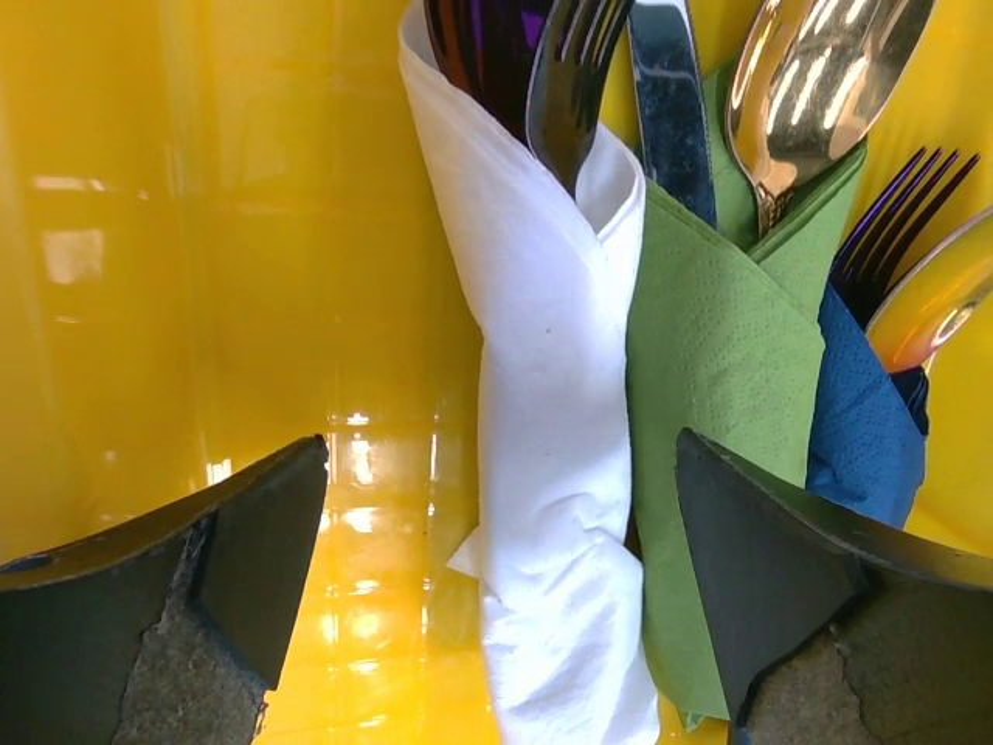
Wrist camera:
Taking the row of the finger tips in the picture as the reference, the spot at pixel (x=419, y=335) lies above it.
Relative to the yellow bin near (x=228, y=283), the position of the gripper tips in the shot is lower.
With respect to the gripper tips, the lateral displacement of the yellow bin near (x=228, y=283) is 62 millimeters left.
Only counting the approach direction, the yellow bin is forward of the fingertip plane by 24 millimeters.
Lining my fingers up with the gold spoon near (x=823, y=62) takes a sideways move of 74 millimeters right.
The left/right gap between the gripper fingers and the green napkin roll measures 54 millimeters right.
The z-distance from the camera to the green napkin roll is 145 millimeters.
